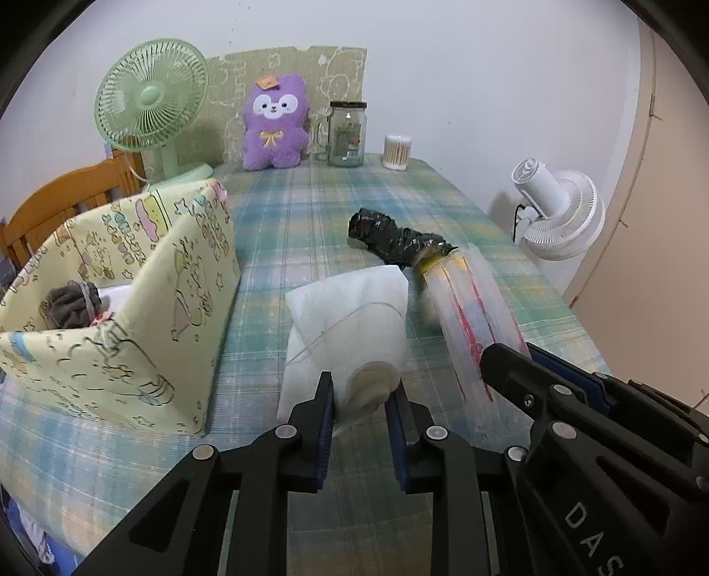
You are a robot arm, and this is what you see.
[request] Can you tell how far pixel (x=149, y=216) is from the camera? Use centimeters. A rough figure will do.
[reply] 17cm
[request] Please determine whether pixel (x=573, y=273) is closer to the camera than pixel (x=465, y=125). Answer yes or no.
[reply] no
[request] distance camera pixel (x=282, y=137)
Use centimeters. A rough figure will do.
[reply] 44cm
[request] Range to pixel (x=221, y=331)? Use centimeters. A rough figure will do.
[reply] 18cm
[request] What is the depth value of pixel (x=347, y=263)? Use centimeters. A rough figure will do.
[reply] 26cm
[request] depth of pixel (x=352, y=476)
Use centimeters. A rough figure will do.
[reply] 13cm
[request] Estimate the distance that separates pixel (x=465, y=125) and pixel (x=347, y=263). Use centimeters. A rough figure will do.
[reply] 59cm
